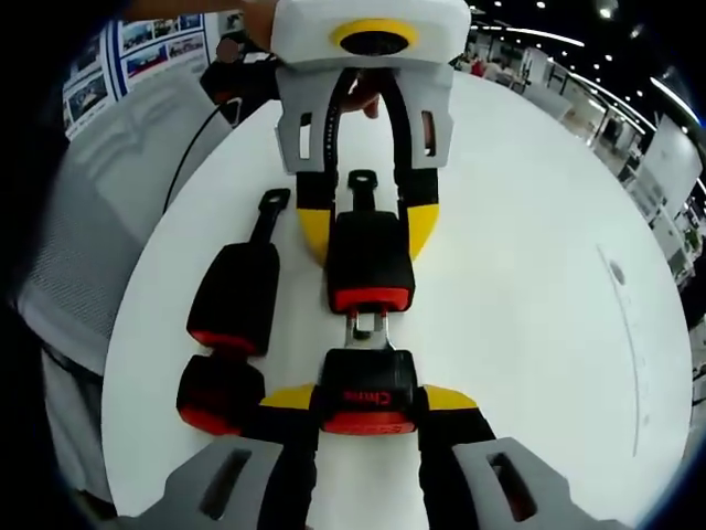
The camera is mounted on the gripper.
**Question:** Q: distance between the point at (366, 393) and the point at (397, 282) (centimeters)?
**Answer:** 6.6 cm

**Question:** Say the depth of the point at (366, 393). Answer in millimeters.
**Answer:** 102 mm

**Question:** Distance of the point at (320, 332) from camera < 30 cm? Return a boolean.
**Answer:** True

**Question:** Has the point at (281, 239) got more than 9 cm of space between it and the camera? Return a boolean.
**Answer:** True

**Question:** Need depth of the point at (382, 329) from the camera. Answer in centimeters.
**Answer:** 14.3 cm

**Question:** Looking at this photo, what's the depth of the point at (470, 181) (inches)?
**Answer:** 9.6 in

